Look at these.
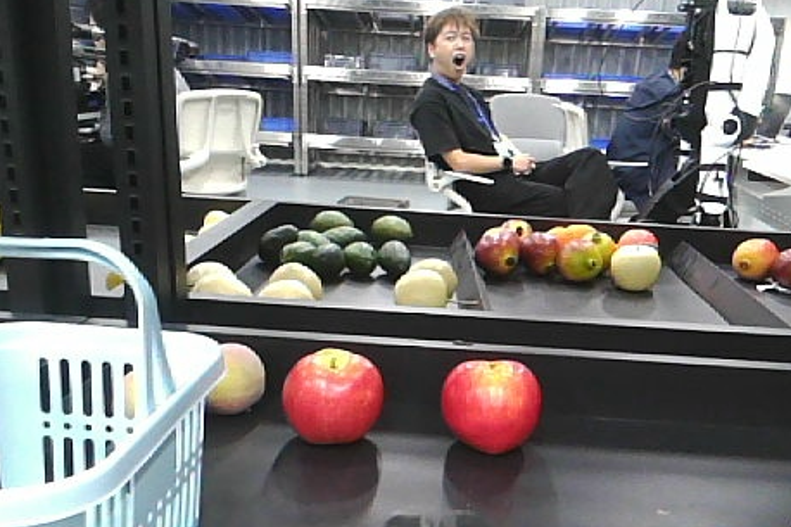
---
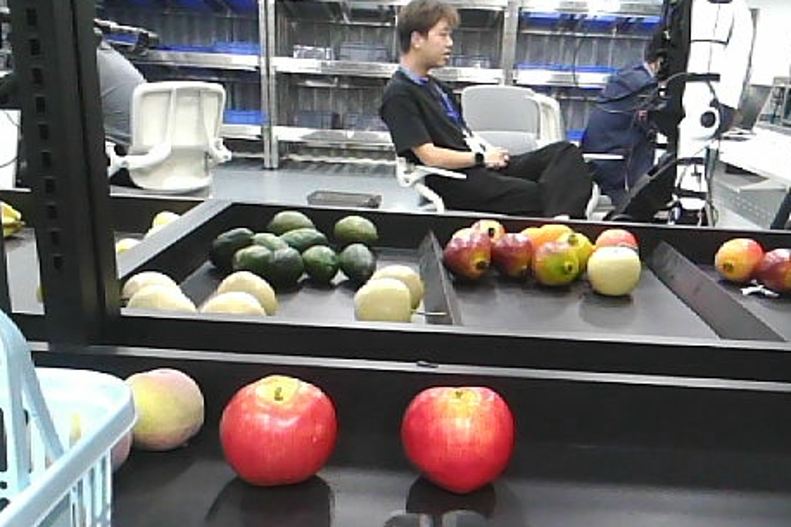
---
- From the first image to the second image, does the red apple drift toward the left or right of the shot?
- Right
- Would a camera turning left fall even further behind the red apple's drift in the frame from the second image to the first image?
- No
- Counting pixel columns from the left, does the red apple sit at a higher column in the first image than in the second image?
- No
